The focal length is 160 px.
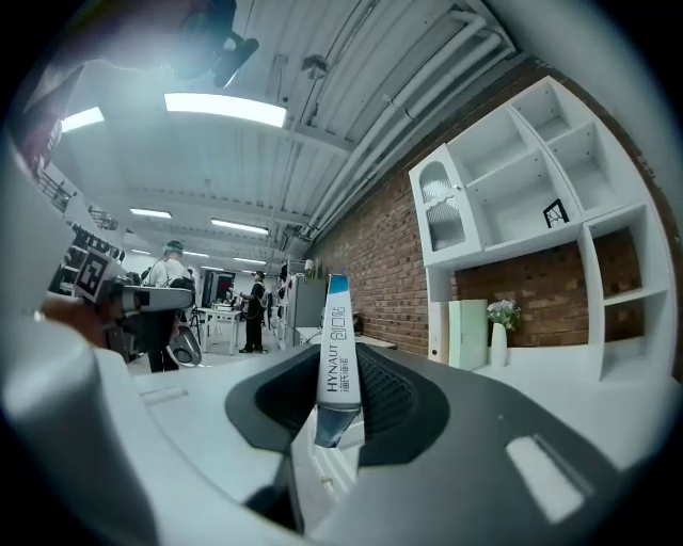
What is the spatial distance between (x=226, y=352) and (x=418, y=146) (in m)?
4.299

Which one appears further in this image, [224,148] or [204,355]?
[204,355]

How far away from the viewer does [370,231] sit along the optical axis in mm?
1884

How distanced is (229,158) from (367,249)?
7.681 feet

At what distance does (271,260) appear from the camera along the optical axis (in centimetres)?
456.1

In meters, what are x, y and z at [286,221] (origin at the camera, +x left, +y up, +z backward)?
(1.141, 0.987, -3.197)

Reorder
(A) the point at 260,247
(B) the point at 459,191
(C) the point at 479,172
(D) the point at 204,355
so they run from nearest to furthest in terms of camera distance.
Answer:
(B) the point at 459,191
(C) the point at 479,172
(D) the point at 204,355
(A) the point at 260,247

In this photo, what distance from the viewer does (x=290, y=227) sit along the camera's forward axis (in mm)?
3807

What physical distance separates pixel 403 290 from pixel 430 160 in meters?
0.981

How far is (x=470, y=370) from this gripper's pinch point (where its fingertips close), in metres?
0.827

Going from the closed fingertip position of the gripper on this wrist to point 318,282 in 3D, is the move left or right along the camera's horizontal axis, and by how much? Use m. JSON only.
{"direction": "left", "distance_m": 0.381}

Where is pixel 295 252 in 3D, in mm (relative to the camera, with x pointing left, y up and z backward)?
(1327, 471, -4518)

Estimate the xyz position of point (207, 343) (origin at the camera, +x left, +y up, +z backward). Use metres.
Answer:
(2.884, -1.629, -2.705)

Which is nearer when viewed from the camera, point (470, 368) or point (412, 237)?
point (470, 368)

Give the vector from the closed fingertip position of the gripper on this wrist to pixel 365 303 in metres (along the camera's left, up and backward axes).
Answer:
(-0.280, -0.341, -1.680)

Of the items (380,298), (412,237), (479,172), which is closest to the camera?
(479,172)

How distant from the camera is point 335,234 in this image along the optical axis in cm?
289.2

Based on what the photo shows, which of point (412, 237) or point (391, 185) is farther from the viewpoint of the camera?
point (391, 185)

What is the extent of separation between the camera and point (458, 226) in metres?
0.643

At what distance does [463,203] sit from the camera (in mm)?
609

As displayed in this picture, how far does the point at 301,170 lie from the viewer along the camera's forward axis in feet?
7.052

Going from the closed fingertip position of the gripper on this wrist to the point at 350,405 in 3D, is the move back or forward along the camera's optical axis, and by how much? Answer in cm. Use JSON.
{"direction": "back", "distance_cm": 3.5}

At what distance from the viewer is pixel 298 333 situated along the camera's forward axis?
2.369 metres

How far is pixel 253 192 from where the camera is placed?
101.26 inches

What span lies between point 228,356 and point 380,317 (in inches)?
109.51

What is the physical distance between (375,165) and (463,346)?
1869mm

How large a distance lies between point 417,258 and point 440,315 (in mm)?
648
